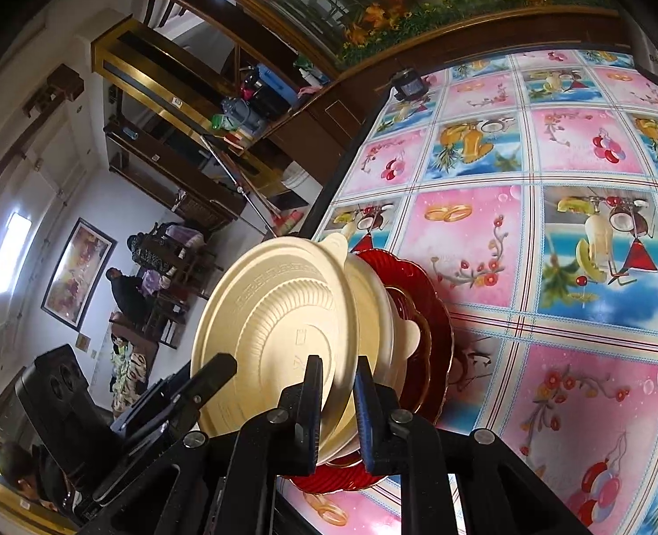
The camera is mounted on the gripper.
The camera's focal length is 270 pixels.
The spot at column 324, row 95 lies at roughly 49 inches from the camera.
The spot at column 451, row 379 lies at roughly 7 inches from the camera.
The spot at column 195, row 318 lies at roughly 116 inches from the camera.
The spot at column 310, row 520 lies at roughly 6 inches from the camera.
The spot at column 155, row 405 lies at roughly 6 inches from the camera.
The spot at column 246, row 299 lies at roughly 8 inches from the camera.
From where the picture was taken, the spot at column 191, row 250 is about 112 inches away.
